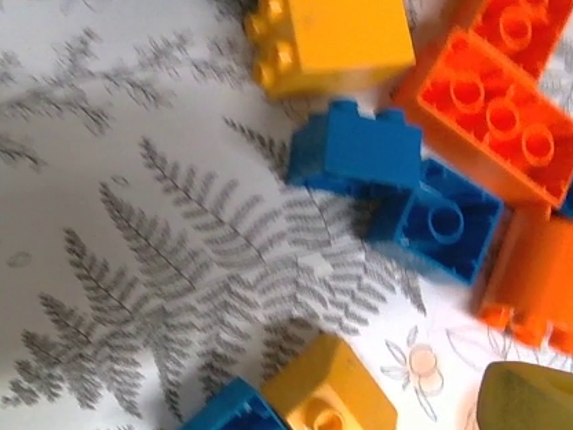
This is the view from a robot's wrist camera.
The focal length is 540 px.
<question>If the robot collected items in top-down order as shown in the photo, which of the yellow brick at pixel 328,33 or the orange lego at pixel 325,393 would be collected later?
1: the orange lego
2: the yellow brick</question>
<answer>1</answer>
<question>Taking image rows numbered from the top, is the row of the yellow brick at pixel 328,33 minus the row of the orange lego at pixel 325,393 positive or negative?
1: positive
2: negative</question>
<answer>2</answer>
